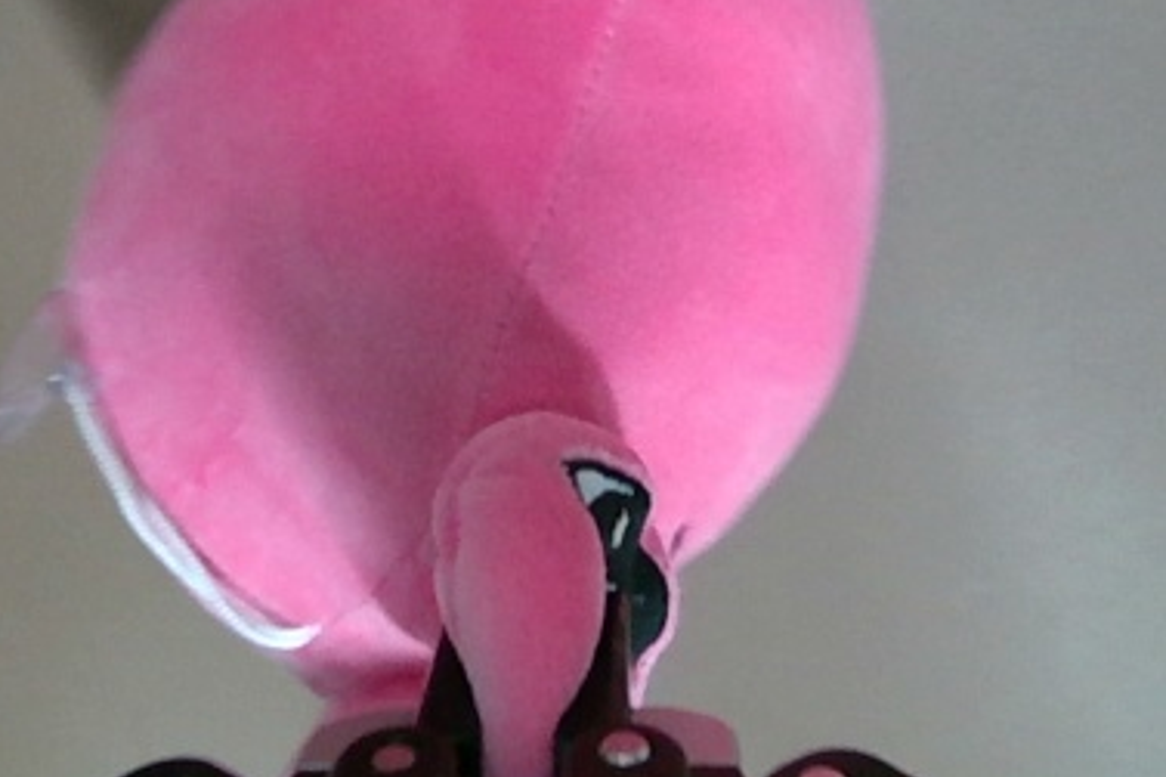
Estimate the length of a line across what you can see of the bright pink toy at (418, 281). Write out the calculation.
True span: about 12.9 cm
Endpoints: (113, 125), (779, 466)
Span in the image = sqrt((779 - 113)^2 + (466 - 125)^2) = 748 px
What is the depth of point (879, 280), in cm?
40.1
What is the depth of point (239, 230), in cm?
18.9
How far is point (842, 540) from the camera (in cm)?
47.2
